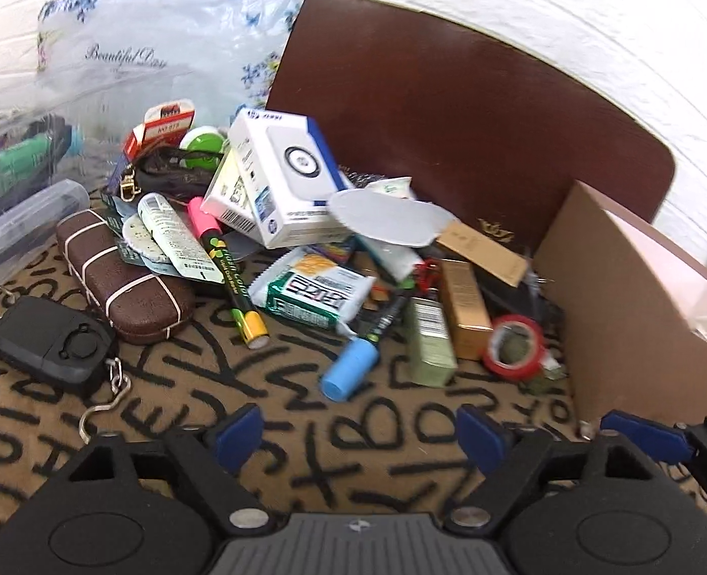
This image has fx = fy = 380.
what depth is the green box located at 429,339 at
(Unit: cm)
23.7 centimetres.
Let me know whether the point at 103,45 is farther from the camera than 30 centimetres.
Yes.
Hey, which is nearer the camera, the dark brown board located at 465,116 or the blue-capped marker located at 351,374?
The blue-capped marker.
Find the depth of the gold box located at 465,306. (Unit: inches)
10.2 inches.
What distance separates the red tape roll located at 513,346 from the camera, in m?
0.257 metres.
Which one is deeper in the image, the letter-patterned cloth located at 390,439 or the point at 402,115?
The point at 402,115.
